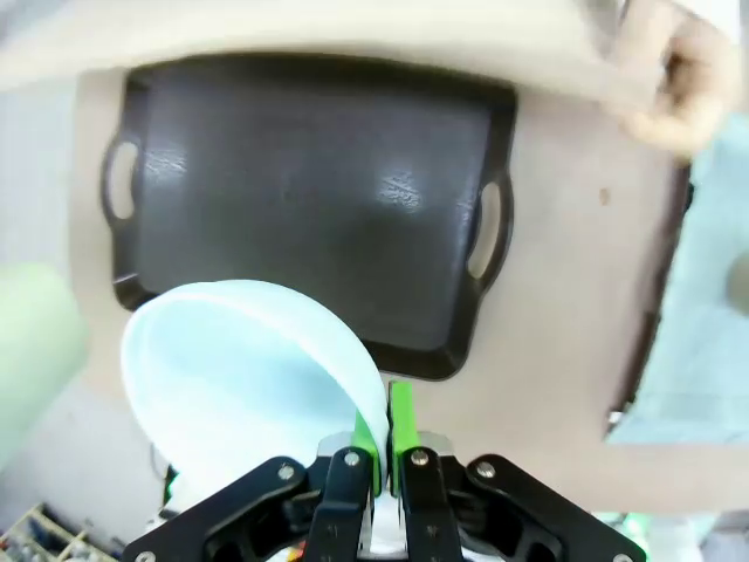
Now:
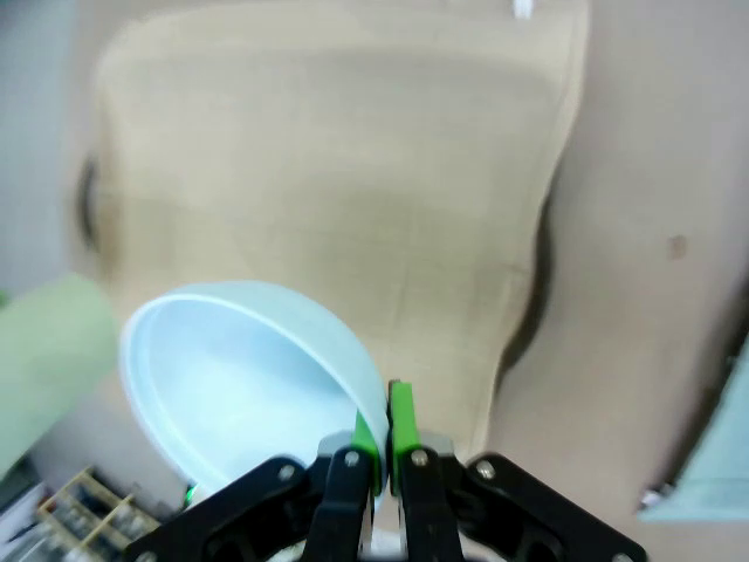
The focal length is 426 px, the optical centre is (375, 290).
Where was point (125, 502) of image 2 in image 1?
[79, 539]
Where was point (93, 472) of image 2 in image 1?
[43, 509]
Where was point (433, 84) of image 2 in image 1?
[421, 81]
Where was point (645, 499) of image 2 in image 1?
[611, 419]
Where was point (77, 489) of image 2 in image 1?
[29, 527]
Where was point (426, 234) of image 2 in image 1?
[416, 192]
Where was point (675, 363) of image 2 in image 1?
[617, 290]
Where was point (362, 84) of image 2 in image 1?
[367, 80]
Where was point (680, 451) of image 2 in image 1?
[633, 371]
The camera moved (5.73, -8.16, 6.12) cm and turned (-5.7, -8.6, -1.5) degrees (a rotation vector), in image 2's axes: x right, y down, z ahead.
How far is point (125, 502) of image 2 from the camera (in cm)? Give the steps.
Match in image 1: (79, 539)
Lens distortion: too large to triangulate
Depth by eye ≈ 242.3 cm
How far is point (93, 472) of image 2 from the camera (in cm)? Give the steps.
Match in image 1: (43, 509)
Lens distortion: too large to triangulate
Depth by eye ≈ 262.4 cm
